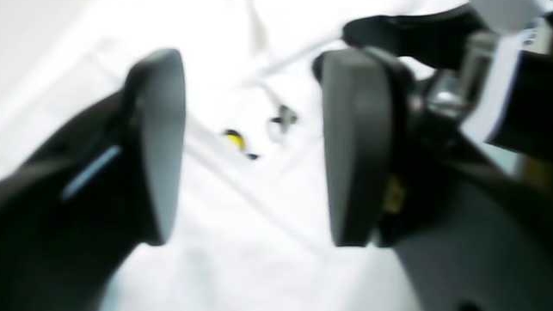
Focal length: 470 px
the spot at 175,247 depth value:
23.1 centimetres.
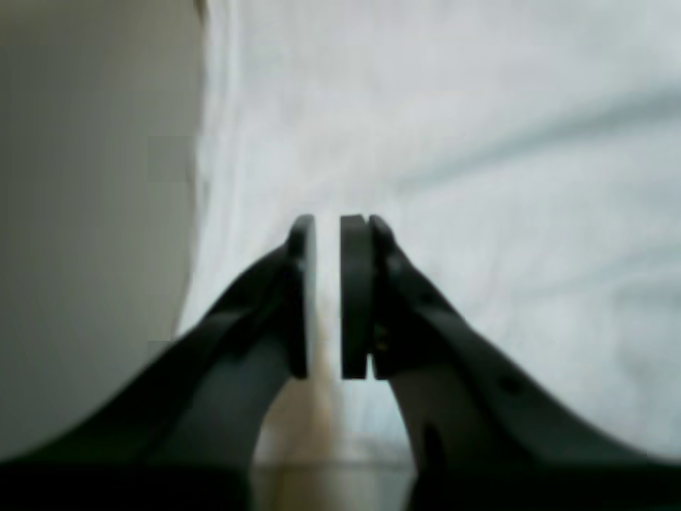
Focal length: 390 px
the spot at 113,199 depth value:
22.7 centimetres.
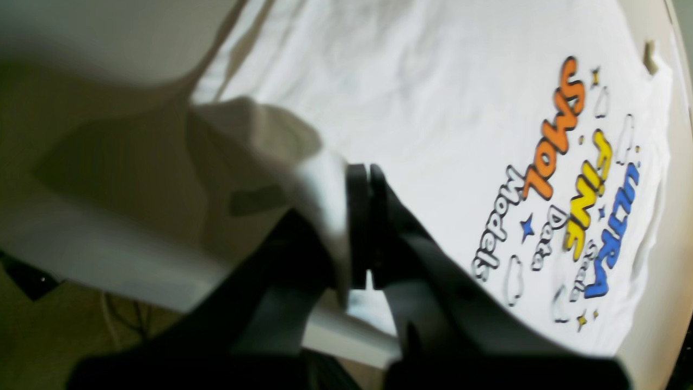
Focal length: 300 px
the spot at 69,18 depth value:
11.9 centimetres.
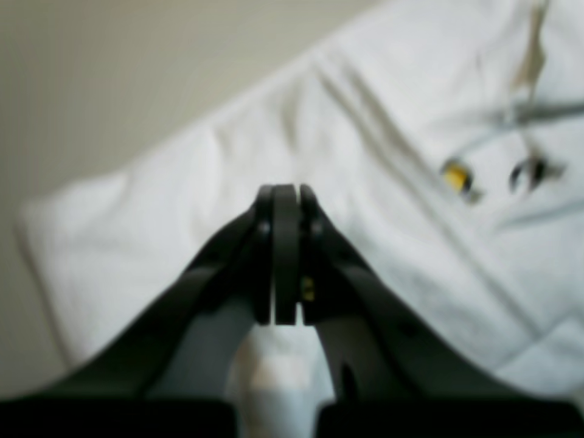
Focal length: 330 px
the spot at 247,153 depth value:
19.5 centimetres.
